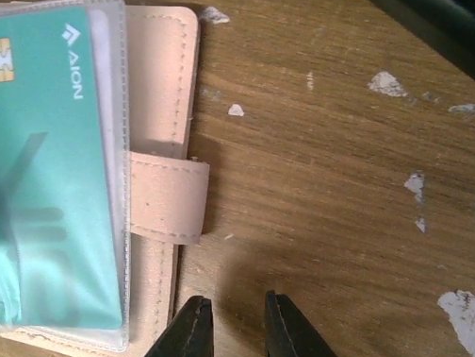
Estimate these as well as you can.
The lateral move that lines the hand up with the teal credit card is 6 centimetres left.
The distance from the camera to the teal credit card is 10 centimetres.
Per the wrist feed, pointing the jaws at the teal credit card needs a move up.
